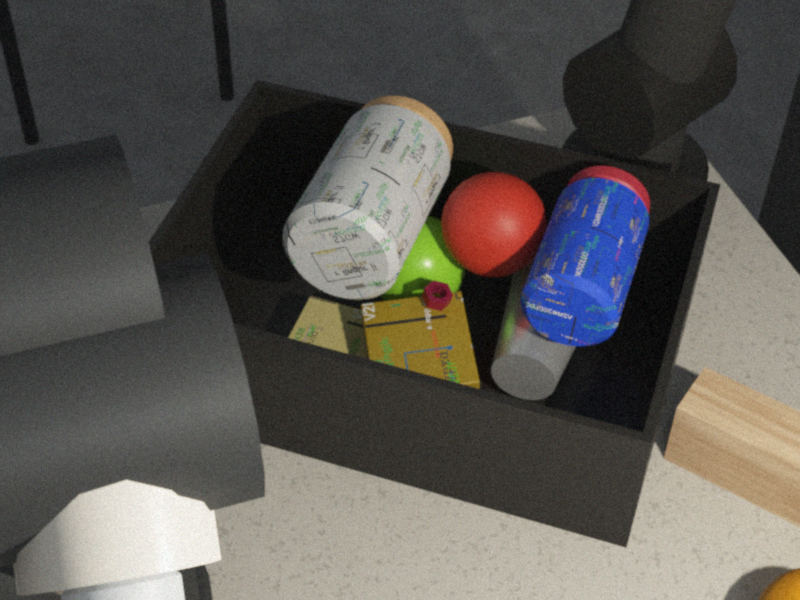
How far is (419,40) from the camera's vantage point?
2812 mm

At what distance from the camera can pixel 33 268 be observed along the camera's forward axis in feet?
1.708

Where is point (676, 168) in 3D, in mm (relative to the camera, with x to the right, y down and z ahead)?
(237, -113, 1177)

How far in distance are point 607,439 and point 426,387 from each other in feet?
0.402

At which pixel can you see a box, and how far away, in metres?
(421, 338), 1.014 metres

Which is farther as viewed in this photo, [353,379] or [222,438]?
[353,379]

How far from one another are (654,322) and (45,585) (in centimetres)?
67.1

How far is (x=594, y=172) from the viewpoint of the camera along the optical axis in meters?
1.028

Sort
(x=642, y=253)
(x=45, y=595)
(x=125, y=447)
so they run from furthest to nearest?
(x=642, y=253) > (x=45, y=595) > (x=125, y=447)

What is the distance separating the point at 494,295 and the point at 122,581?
0.616 meters

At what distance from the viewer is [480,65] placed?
275.8 cm

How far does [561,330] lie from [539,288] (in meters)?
0.041

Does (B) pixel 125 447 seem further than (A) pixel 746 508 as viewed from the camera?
No

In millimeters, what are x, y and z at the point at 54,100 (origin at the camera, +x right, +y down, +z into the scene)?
(-670, -387, 2664)

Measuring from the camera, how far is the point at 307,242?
97.4cm

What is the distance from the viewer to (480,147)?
1084 millimetres

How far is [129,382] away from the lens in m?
0.527

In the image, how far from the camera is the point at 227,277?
3.705 feet
